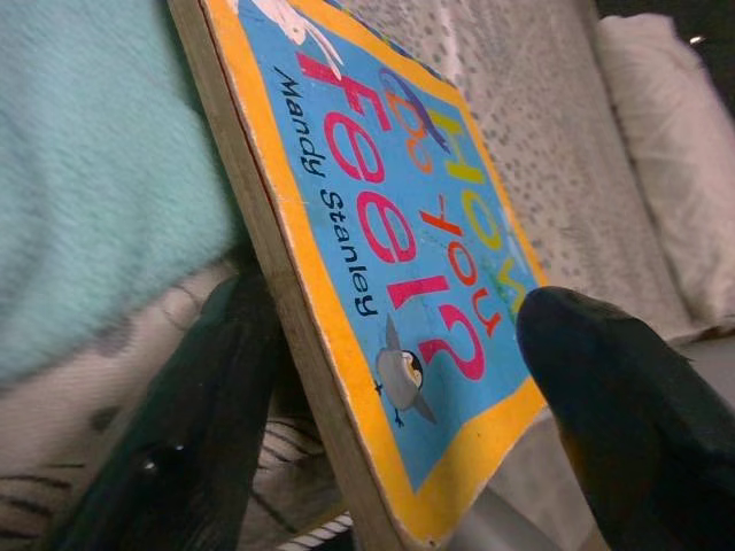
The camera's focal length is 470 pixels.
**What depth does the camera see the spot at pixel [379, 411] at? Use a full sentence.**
The spot at pixel [379, 411] lies at roughly 8.8 cm from the camera.

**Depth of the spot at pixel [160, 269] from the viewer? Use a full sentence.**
The spot at pixel [160, 269] has a depth from the camera of 8.7 cm.

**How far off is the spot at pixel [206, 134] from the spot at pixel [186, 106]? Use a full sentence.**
The spot at pixel [206, 134] lies at a distance from the spot at pixel [186, 106] of about 0.7 cm.

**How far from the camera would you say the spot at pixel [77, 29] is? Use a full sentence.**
The z-distance from the camera to the spot at pixel [77, 29] is 8.6 cm.

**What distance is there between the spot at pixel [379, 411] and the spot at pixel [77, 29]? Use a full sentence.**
The spot at pixel [379, 411] and the spot at pixel [77, 29] are 9.2 cm apart.

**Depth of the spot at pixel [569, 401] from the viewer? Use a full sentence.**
The z-distance from the camera to the spot at pixel [569, 401] is 8.5 cm.

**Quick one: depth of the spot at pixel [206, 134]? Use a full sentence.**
The estimated depth of the spot at pixel [206, 134] from the camera is 9.9 cm.

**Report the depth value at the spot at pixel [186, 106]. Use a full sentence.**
The spot at pixel [186, 106] lies at roughly 9.7 cm from the camera.

